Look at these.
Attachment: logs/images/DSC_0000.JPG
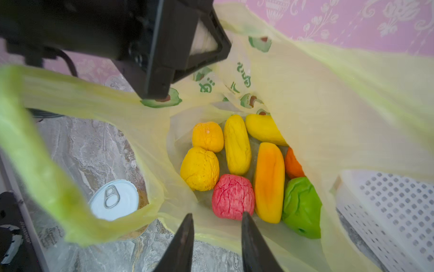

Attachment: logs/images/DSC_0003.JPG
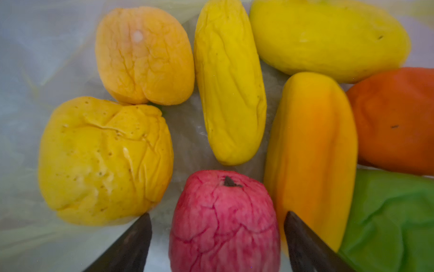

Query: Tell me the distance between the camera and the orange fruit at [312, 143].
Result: That's 4.0 in.
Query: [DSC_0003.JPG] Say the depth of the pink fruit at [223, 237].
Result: 3.1 in, roughly.
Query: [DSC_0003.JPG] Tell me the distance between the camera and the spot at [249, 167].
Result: It's about 5.6 in away.
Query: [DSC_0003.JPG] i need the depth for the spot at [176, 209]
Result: It's 3.8 in away.
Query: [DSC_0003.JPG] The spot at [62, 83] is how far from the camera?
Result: Estimated at 5.5 in.
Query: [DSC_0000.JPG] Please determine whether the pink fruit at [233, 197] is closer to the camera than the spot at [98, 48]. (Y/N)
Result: N.
